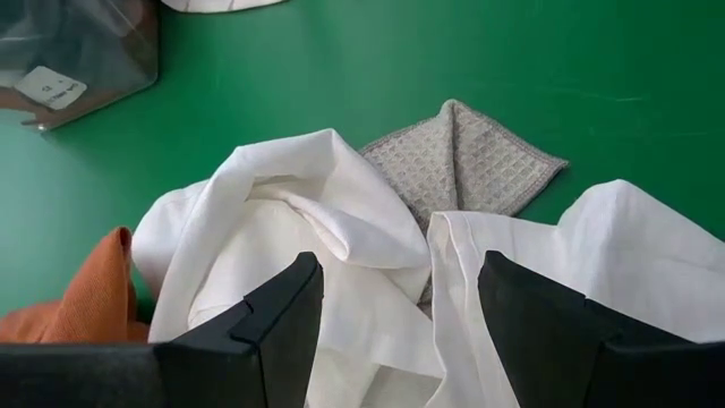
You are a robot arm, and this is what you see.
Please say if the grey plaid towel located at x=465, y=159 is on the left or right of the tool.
right
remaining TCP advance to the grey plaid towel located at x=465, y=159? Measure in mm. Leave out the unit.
119
